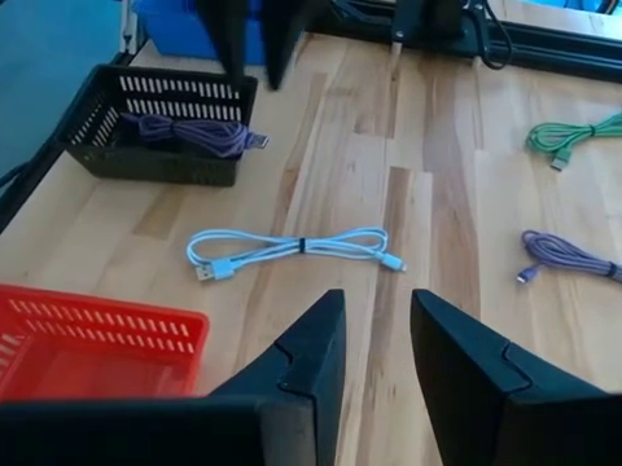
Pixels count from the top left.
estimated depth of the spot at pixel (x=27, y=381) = 29.8 cm
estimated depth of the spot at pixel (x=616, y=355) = 31.6 cm
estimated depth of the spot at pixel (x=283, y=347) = 7.4 cm
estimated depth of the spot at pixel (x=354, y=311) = 33.4 cm
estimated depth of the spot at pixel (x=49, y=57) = 187.6 cm
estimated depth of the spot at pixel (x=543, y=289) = 34.9 cm
